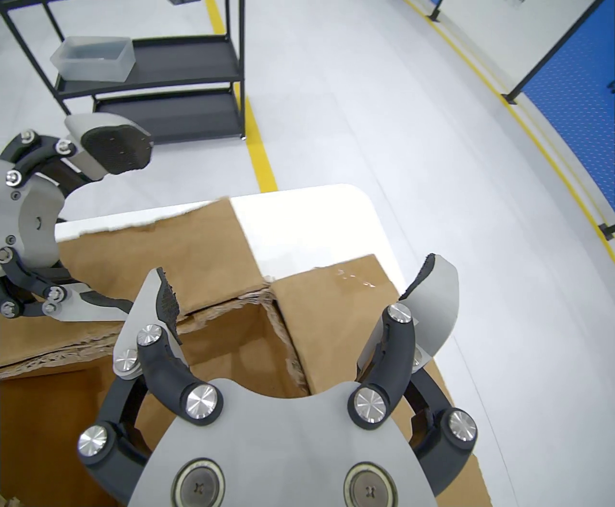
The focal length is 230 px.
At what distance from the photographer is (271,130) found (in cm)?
132.5

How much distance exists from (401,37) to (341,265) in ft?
9.529

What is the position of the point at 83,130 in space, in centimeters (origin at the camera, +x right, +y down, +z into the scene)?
(-12.8, -7.0, 13.1)

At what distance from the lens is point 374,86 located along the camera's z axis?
1653 mm

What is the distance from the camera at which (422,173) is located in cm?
140.3

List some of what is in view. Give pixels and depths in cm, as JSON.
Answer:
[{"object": "translucent bin", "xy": [92, 59], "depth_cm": 77.2}, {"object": "black shelf cart", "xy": [158, 82], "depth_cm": 86.2}]

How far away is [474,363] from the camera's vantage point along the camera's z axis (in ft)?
3.361

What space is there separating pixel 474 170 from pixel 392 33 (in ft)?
5.383

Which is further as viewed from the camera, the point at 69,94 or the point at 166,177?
the point at 166,177

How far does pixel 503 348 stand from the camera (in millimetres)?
1073

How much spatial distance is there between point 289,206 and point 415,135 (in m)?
1.571

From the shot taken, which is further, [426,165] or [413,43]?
[413,43]

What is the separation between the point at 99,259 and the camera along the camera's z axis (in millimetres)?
208

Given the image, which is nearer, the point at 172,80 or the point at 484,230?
the point at 172,80

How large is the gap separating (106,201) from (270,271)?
1.120m

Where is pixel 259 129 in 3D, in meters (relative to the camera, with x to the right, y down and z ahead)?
(-0.221, -0.680, 1.316)

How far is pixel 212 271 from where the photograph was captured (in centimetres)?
19.4

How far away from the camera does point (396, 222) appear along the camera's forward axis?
1.233 m
